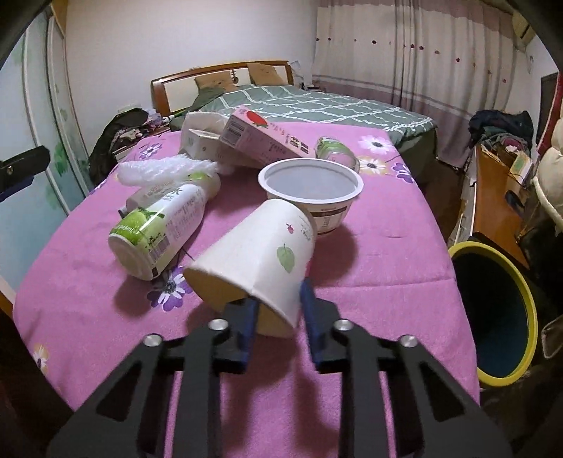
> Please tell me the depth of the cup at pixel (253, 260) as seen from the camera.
11.0 centimetres
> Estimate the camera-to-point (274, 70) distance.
224.0 centimetres
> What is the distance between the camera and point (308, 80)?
288.1 centimetres
